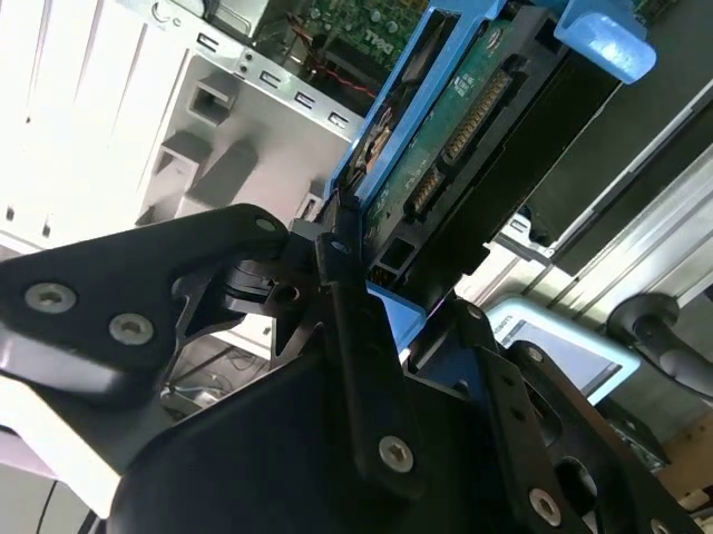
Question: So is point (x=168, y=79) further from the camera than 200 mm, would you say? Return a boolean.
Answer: true

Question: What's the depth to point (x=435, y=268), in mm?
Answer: approximately 125 mm

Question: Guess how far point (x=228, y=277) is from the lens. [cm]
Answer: approximately 10.6 cm

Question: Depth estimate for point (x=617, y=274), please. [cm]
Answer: approximately 51.2 cm

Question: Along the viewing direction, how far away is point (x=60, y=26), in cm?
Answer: approximately 39.0 cm

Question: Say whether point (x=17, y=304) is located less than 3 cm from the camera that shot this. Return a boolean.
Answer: false

